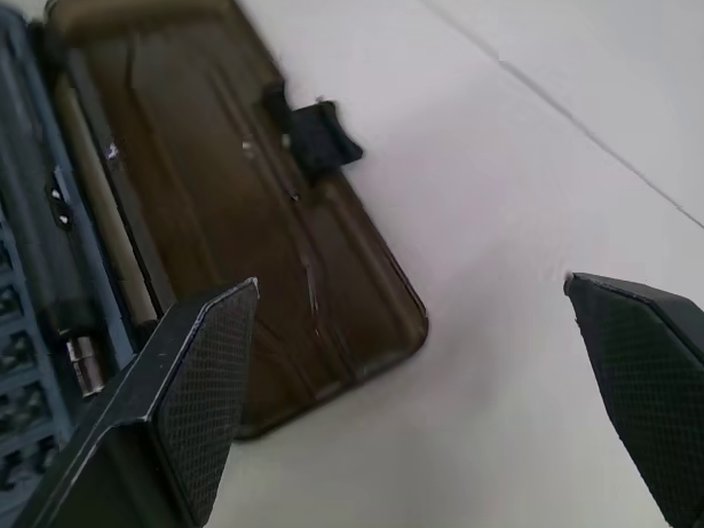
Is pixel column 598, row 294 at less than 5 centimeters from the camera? No.
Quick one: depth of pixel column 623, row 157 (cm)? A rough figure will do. About 24 centimeters.
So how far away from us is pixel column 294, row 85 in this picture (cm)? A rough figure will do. About 21 centimeters.
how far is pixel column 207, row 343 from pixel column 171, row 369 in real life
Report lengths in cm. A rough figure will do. About 1 centimeter.
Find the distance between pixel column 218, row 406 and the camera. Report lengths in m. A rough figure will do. About 0.08 meters.
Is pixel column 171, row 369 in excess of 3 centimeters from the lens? Yes.
